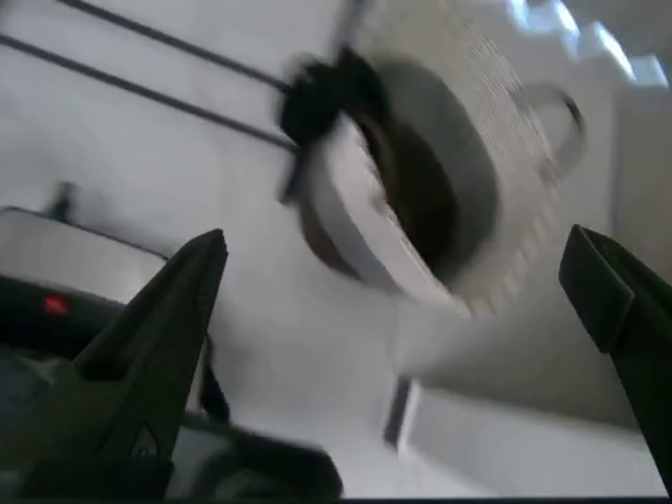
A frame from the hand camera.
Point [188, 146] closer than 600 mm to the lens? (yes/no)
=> No
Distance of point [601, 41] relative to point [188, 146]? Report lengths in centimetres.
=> 122.5 cm
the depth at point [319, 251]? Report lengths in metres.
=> 1.016 m
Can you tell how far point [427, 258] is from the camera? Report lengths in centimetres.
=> 100.6 cm
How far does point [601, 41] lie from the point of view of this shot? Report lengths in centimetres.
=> 130.7 cm
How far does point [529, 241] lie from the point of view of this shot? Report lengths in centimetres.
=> 69.4 cm
